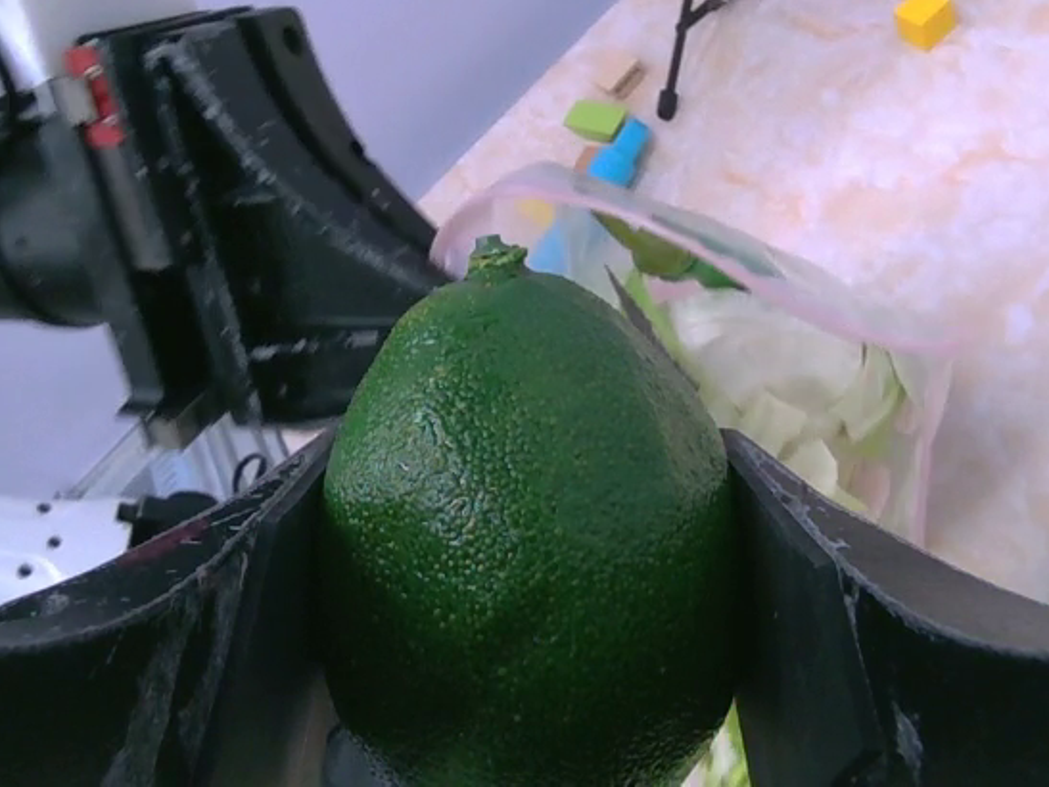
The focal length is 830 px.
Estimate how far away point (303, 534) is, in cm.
10.7
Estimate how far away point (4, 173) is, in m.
0.201
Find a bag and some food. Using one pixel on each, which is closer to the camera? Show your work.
Bag: at (815, 369), depth ≈ 31.2 cm
Food: at (528, 538), depth ≈ 9.5 cm
Depths: 9.5 < 31.2
Answer: food
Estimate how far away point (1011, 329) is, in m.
0.434
